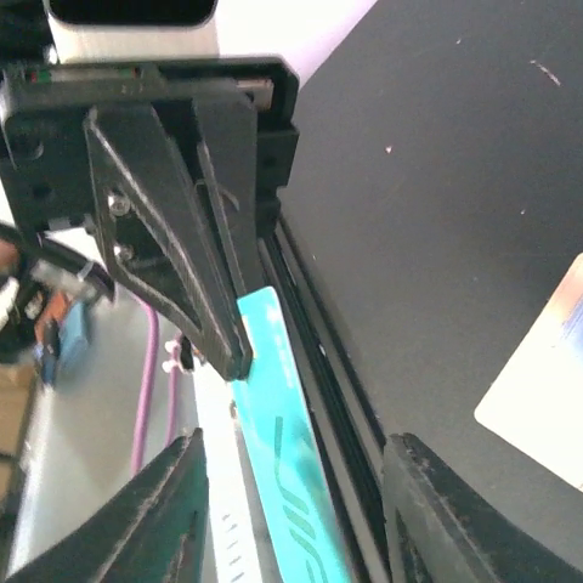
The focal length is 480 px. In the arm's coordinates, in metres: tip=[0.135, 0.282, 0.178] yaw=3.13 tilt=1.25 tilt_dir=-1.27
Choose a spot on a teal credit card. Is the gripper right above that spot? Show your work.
Teal credit card: at (279, 440)
Going straight down, the gripper lands at: (581, 567)
Error right in the image: about -0.016 m
Error up in the image: about 0.011 m
Image right, in the arm's axes = (cos(yaw), sin(yaw)) = (cos(3.13), sin(3.13)) = (-1.000, 0.012)
Image up, in the arm's axes = (-sin(yaw), cos(yaw)) = (-0.012, -1.000)
Move = error right * image right + error up * image up = -0.016 * (-1.000, 0.012) + 0.011 * (-0.012, -1.000) = (0.016, -0.011) m
New position = tip + move = (0.135, 0.282) + (0.016, -0.011) = (0.151, 0.271) m
Length of the move = sqrt(0.016^2 + (-0.011)^2) = 0.019 m
Lined up (within 0.02 m)? 0.019 < 0.02, so yes
